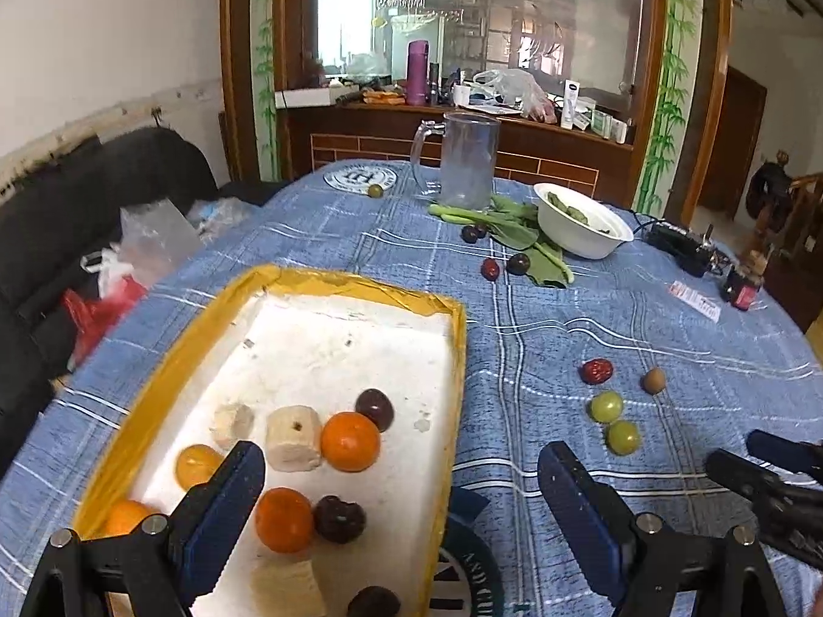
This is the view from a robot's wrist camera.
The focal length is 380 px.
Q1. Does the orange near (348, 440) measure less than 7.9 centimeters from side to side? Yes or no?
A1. yes

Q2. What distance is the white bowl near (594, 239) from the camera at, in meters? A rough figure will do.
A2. 0.40 meters

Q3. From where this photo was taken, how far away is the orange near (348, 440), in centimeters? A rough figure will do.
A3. 21 centimeters

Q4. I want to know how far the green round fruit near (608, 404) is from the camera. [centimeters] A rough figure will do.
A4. 25 centimeters

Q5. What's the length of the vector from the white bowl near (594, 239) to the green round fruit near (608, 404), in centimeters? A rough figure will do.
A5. 24 centimeters

